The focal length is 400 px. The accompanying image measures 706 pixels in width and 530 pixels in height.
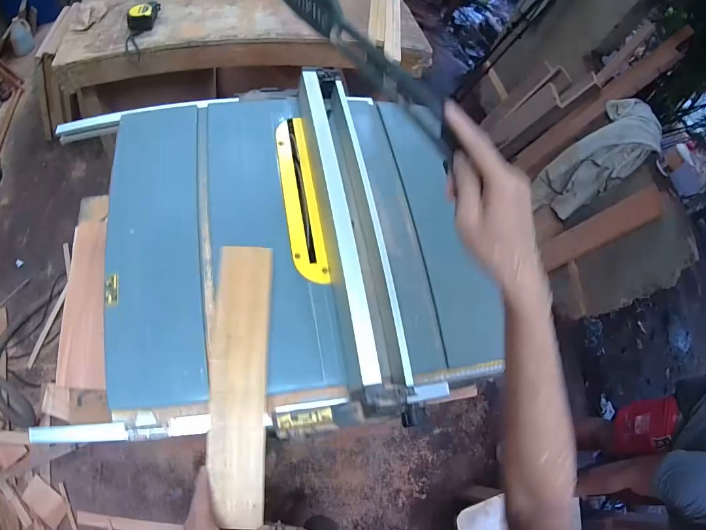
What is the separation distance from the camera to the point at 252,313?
0.546m

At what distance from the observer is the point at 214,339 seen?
52.4cm

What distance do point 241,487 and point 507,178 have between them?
18.17 inches

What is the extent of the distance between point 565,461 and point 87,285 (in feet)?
2.955

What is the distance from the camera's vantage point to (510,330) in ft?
1.096

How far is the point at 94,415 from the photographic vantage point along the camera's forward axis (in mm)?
677

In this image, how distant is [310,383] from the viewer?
0.553 meters

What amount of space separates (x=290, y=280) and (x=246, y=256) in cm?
7.8

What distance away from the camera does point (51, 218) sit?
4.320 feet

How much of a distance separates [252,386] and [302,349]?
0.315 feet

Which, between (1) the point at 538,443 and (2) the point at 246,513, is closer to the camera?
(1) the point at 538,443

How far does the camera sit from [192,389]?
0.508m

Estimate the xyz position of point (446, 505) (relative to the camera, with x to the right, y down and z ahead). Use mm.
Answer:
(390, 912, 1336)

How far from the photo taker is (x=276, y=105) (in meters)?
0.747

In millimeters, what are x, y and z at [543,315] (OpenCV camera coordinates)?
(164, 38, 317)

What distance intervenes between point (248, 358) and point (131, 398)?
18.5 cm

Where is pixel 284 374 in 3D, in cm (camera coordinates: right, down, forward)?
(-9.5, 15.3, 54.8)

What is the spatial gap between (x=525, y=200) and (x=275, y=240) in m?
0.407

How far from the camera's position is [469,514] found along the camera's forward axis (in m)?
0.933
